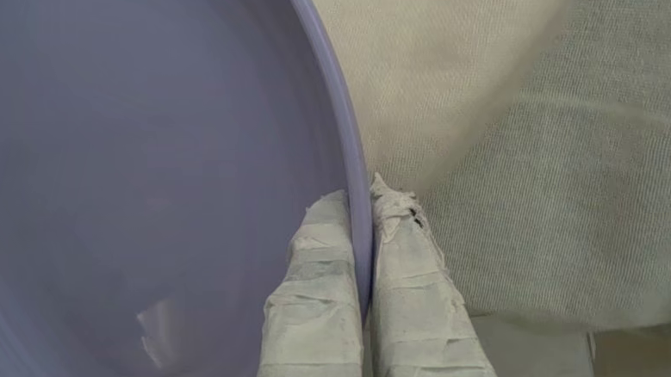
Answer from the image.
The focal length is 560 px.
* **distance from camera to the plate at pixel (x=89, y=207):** 18.5 cm.
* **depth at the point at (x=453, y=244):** 19.5 cm.
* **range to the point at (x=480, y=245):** 19.3 cm.
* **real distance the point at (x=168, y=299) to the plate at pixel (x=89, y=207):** 4.1 cm.
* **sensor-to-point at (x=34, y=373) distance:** 19.6 cm.
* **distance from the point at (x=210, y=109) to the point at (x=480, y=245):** 10.1 cm.
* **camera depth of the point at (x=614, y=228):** 17.9 cm.
